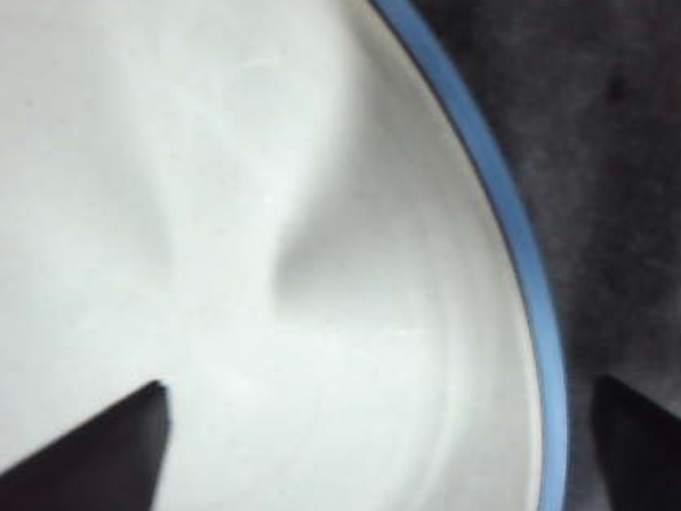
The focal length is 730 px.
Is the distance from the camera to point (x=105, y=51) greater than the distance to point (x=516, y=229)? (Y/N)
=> Y
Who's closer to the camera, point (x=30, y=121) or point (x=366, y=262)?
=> Point (x=366, y=262) is nearer the lens.
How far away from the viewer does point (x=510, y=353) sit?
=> Close to 11.1 centimetres.
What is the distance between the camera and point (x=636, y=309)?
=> Somewhere near 11.5 centimetres.
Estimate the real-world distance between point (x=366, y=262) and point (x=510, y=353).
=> Straight line: 2.8 centimetres.
